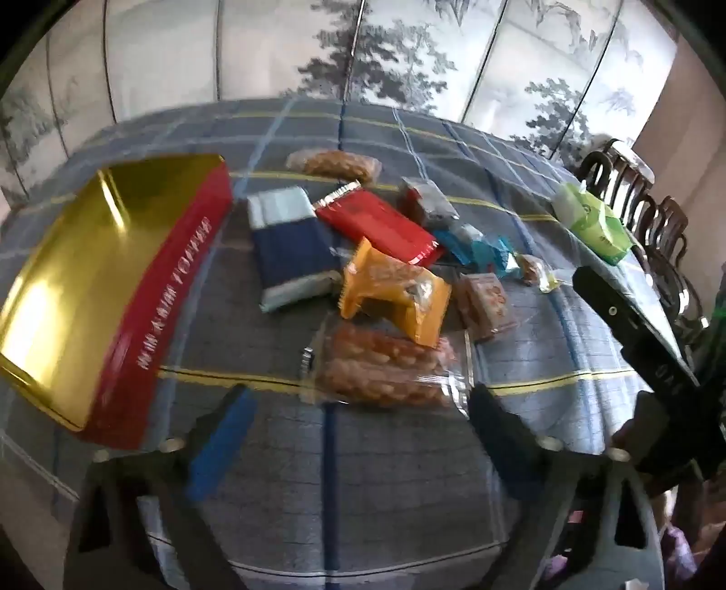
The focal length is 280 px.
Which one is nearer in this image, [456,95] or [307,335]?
[307,335]

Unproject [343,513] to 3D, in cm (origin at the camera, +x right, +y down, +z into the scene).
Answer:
(-0.7, 8.3, 9.1)

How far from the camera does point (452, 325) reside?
171 mm

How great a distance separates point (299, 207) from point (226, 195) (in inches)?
2.62

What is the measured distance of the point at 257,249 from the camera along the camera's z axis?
0.163 metres

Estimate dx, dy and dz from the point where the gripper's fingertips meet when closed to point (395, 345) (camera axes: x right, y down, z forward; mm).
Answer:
(17, -17, 4)

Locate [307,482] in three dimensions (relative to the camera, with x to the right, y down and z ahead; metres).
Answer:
(-0.022, 0.072, 0.097)

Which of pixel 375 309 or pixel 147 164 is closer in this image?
pixel 375 309

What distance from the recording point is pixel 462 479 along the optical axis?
0.355 ft

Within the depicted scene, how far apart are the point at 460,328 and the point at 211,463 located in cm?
15.5

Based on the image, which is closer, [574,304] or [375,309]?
[375,309]

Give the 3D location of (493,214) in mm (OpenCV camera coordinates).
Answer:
(166, -117, 309)

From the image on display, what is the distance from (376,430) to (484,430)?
2.13 inches

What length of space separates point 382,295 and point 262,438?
3.42 inches

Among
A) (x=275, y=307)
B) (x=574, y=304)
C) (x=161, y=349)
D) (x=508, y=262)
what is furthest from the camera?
(x=574, y=304)

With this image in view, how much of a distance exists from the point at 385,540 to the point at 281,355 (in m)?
0.100

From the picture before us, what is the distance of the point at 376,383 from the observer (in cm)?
12.3

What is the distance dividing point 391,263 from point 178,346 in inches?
4.86

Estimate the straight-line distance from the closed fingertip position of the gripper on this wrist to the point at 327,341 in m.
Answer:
0.028

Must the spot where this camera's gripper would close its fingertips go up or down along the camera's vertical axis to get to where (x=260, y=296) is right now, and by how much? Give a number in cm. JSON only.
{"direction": "up", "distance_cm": 4.2}

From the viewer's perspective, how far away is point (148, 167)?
7.31 inches

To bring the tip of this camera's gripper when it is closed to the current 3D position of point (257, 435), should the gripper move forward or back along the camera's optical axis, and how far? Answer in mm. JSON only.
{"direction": "back", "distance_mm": 25}

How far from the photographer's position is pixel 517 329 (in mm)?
184

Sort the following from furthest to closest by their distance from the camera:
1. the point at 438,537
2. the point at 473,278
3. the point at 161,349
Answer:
the point at 473,278
the point at 161,349
the point at 438,537

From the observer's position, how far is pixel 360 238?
7.70 inches

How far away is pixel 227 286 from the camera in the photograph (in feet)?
0.512

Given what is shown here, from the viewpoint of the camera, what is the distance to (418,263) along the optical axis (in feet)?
0.629
